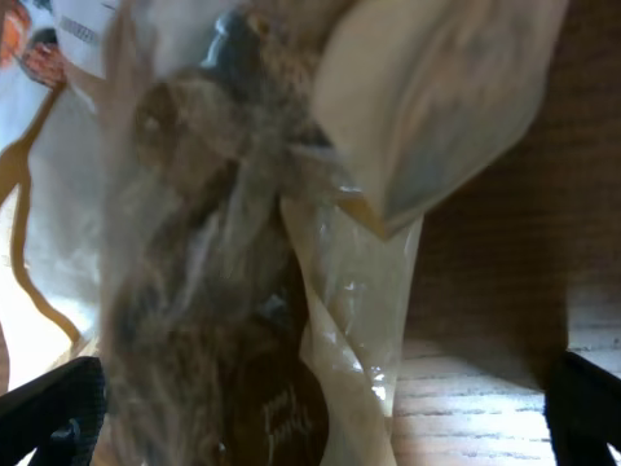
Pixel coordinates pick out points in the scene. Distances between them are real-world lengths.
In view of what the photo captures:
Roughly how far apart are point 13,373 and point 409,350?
13.5cm

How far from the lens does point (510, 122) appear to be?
8.5 centimetres

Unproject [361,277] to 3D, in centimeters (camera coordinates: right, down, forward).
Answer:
(1.2, 1.0, 9.7)

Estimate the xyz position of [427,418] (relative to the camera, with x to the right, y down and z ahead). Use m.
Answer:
(0.031, 0.049, 0.110)

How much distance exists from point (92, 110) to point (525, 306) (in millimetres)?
108

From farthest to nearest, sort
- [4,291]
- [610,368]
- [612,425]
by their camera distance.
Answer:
1. [4,291]
2. [610,368]
3. [612,425]

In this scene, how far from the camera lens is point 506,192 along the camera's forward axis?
89 mm

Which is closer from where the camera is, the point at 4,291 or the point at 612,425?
the point at 612,425

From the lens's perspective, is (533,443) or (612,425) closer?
(612,425)

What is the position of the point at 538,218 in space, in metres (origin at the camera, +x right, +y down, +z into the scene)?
(0.048, -0.003, 0.089)

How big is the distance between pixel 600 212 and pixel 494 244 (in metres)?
0.021

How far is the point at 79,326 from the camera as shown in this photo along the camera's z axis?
122 mm

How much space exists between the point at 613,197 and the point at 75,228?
12.4 cm

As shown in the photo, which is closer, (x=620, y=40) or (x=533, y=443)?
(x=620, y=40)

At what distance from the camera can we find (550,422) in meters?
0.098

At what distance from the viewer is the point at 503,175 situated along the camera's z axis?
0.088 meters

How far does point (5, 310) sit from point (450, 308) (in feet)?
0.433

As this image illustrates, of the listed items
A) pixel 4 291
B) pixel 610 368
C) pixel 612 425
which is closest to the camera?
pixel 612 425

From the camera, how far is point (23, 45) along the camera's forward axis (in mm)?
101

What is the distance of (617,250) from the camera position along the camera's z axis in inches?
3.45

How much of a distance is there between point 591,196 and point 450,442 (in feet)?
0.230

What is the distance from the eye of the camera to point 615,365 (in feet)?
0.310

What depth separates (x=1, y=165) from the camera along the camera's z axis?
107mm
